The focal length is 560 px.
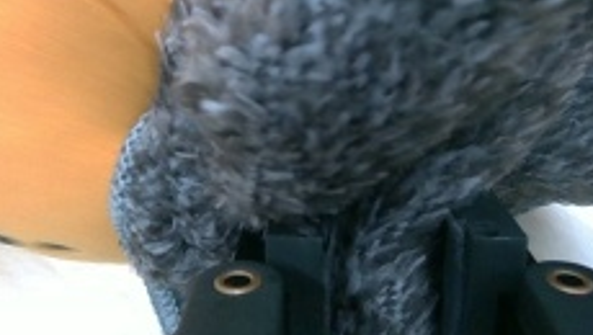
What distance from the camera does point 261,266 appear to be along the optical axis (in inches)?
2.91

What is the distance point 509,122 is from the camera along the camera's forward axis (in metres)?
0.076

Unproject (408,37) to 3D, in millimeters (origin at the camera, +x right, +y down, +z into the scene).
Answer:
(13, -15, 62)

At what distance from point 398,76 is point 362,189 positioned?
0.019 m

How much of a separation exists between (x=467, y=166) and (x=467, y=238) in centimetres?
1.1

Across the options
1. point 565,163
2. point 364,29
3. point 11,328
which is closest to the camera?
point 364,29

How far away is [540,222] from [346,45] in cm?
10.3

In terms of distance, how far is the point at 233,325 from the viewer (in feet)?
0.205

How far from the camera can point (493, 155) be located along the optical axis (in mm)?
79

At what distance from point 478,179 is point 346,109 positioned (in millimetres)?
26

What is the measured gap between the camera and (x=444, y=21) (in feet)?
0.199

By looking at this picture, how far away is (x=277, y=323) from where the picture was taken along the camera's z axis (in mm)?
63

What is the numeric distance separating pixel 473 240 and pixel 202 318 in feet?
0.116

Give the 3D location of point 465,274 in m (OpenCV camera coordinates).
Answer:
(0.022, 0.014, 0.074)

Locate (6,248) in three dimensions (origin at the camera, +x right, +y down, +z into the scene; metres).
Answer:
(-0.079, 0.022, 0.157)

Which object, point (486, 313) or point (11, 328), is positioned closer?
point (486, 313)

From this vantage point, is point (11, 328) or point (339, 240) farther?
point (11, 328)

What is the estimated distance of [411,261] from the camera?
0.080 m

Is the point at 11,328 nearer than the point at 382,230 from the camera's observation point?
No

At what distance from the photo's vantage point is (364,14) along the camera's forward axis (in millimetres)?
61

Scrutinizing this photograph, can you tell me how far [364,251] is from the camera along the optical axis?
0.079 m

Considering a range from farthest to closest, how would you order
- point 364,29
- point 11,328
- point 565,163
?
1. point 11,328
2. point 565,163
3. point 364,29
